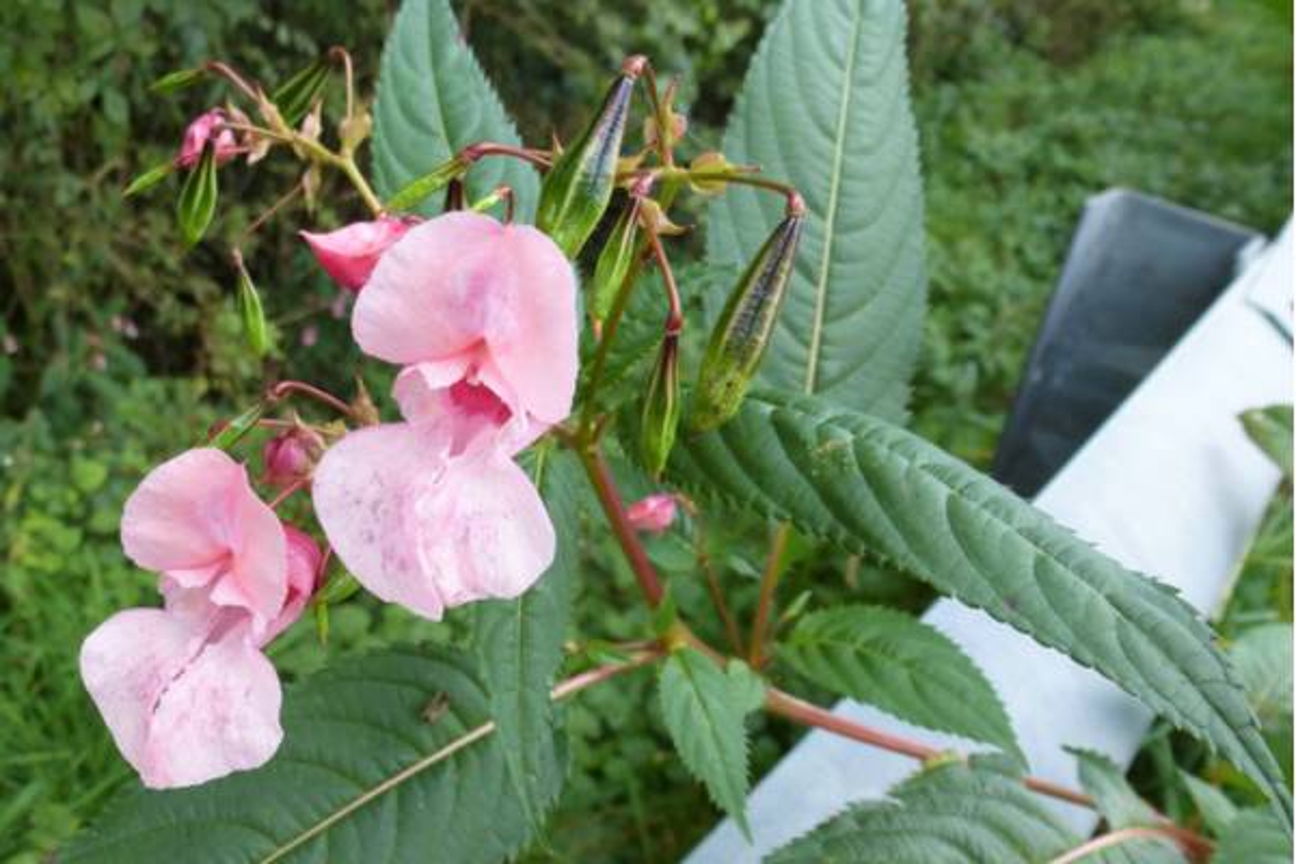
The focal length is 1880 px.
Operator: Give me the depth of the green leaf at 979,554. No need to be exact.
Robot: Roughly 20 cm
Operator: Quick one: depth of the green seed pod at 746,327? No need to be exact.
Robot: Roughly 20 cm
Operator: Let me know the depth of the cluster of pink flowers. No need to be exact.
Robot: Roughly 18 cm
